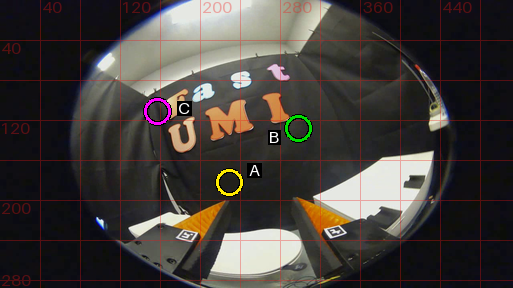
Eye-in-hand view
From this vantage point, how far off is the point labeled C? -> 1.115 m or so.
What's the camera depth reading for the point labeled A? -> 1.086 m from the camera.
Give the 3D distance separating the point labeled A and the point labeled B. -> Estimated: 0.797 m.
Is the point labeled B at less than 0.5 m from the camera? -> No.
